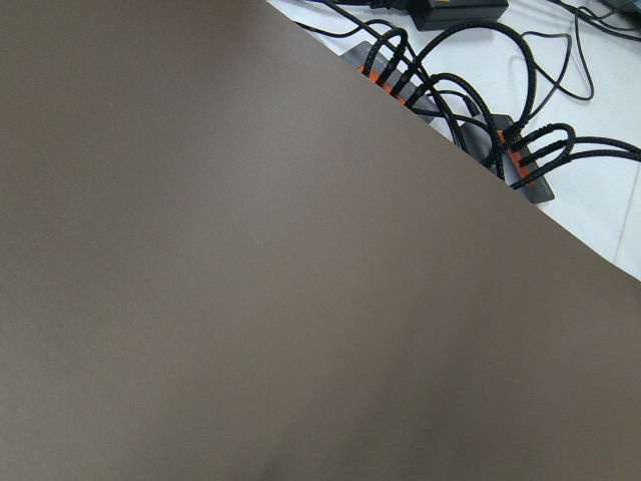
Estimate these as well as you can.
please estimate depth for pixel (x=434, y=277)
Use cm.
29 centimetres from the camera.
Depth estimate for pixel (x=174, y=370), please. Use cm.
I'd estimate 22 centimetres.
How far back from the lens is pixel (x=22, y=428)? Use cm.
About 19 centimetres from the camera.
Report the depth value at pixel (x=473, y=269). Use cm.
Estimated at 30 centimetres.
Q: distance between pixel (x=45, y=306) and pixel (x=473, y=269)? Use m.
~0.24 metres
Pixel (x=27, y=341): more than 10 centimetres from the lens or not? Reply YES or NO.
YES.
